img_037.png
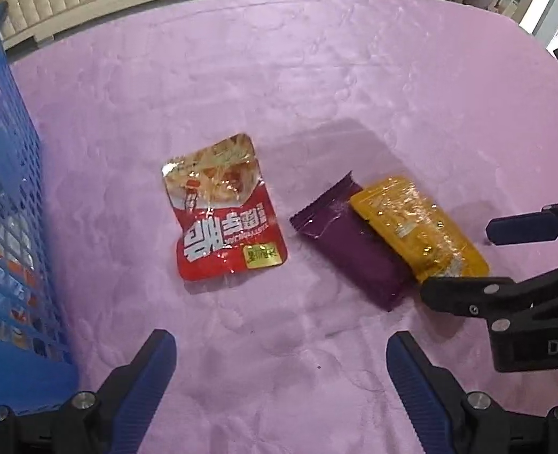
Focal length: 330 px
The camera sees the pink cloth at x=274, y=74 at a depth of 25.4 cm.
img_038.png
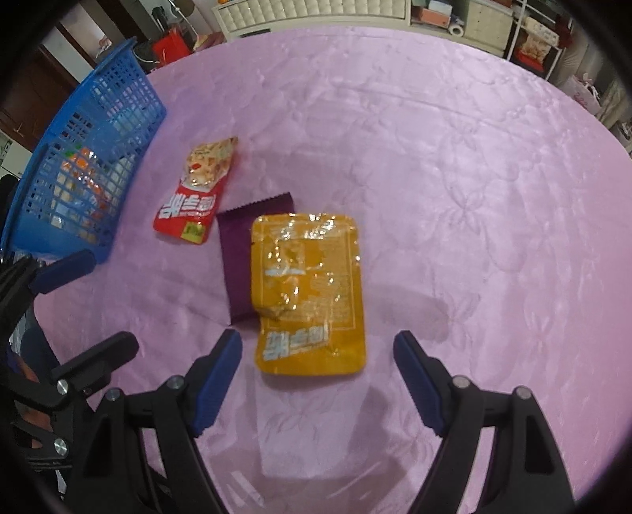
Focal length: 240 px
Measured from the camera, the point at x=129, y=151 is 17.2 cm away.
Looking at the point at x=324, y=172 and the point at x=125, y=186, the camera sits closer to the point at x=324, y=172.
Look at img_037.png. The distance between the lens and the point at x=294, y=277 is 17.2 cm.
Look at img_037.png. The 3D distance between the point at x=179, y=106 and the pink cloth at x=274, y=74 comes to 8.4 cm.
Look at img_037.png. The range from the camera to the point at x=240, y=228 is 17.8 cm.
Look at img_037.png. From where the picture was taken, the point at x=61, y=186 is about 19.1 cm away.
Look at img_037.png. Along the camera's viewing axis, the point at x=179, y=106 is 23.0 cm out.
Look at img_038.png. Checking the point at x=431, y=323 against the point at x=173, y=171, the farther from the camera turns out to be the point at x=173, y=171.
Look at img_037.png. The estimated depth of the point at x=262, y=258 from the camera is 17.3 cm.
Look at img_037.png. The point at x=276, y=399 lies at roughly 14.2 cm from the camera.
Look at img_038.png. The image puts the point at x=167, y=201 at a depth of 16.8 cm.
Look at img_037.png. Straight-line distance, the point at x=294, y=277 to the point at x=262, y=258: 2.0 cm.
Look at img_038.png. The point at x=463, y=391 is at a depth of 6.4 cm.
